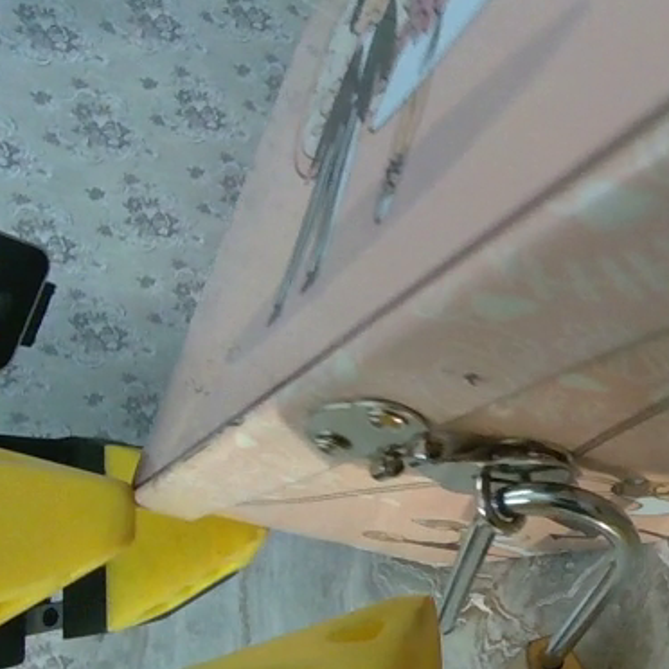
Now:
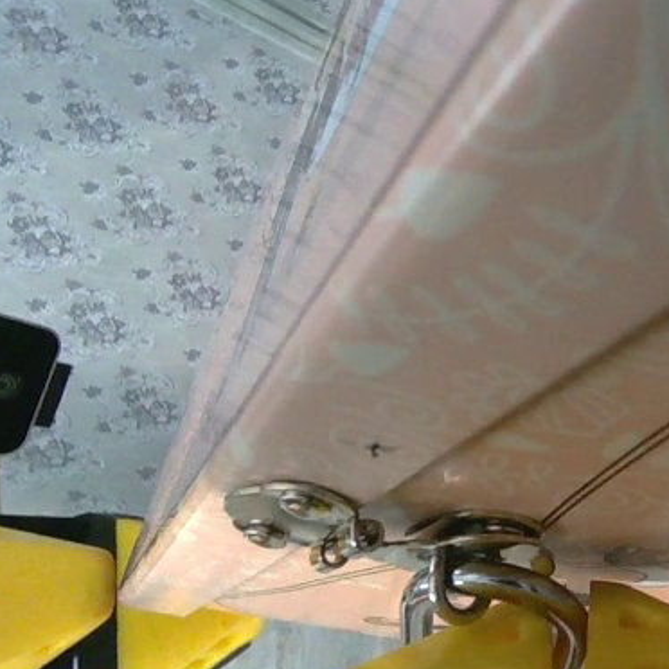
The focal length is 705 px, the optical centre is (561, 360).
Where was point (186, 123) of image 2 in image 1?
[148, 39]
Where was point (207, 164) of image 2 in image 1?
[169, 85]
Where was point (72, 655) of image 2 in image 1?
hidden
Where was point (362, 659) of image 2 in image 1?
[338, 573]
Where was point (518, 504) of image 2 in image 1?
moved
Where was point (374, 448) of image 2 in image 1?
moved
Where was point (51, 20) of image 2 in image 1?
out of view
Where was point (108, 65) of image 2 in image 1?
out of view
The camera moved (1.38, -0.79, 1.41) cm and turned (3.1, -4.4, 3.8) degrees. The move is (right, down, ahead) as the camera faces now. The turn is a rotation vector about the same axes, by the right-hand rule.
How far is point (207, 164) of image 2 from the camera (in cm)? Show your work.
Same point in image 1: (169, 85)
Lens distortion: small
With the camera's turn undone = (169, 85) rotated by (-3.1, 4.4, -3.8) degrees = (228, 161)
Shift in x = 228 - 207 = 21 px
Pixels from centre = 228 - 561 = -333 px
Depth = (focal length * move right - pixels from centre * move ahead) / shift = (705 * 1.38 - (-333) * 1.41) / 21 = (972.9 - (-469.53)) / 21 = 1442.43 / 21 = 68.7 cm
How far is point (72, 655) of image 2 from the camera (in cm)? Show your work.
Same point in image 1: hidden, so can't triangulate
Depth by eye ≈ 21.3 cm
